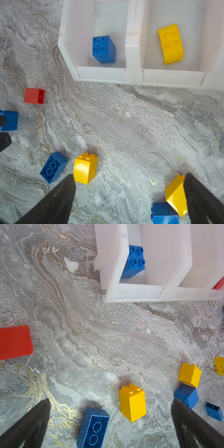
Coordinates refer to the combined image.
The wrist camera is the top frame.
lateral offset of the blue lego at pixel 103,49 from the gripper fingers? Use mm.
left by 41mm
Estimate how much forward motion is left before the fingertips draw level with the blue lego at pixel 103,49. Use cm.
18.1cm
